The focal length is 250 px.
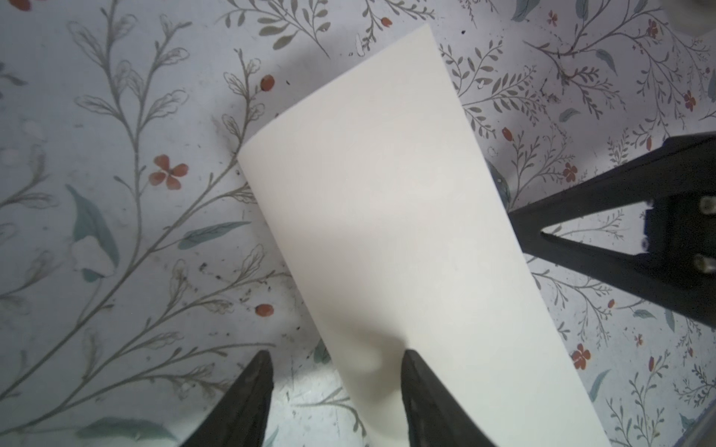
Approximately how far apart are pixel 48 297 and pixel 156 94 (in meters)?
0.084

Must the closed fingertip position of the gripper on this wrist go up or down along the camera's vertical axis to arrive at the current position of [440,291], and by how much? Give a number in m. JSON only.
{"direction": "up", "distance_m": 0.026}

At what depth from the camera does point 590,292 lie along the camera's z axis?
183mm

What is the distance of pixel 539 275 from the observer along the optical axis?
16.8cm

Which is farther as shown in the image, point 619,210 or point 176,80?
point 619,210

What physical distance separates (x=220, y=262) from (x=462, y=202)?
10.3 centimetres

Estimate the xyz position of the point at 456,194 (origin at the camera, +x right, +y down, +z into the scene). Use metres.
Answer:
(0.045, -0.010, 0.095)

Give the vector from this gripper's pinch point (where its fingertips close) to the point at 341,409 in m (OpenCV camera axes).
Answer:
(0.003, 0.037, 0.031)

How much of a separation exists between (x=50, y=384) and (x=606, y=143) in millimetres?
348

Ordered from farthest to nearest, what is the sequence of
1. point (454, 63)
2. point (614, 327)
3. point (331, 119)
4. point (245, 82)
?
point (614, 327)
point (454, 63)
point (245, 82)
point (331, 119)

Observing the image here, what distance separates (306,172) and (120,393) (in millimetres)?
110

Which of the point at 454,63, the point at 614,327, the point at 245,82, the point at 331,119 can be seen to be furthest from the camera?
the point at 614,327

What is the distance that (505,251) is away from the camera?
3.92 inches

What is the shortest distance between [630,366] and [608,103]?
192 millimetres

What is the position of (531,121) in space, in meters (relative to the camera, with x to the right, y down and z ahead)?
(0.132, -0.064, 0.169)

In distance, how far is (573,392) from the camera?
10.9 cm

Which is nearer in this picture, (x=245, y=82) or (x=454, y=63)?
(x=245, y=82)

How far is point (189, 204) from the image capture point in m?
0.108

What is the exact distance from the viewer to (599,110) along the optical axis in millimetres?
190

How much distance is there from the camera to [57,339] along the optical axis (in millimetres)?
94

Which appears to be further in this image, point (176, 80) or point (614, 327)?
point (614, 327)

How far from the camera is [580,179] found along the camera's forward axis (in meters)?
0.182

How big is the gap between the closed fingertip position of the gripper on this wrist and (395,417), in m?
0.036

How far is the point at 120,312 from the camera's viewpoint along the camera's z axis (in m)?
0.100

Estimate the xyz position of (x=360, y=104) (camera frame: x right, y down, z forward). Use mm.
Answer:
(8, -39, 89)

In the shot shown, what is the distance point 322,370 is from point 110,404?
0.280ft

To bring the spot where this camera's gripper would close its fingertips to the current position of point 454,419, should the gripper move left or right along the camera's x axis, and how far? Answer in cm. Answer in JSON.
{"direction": "right", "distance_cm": 3.0}
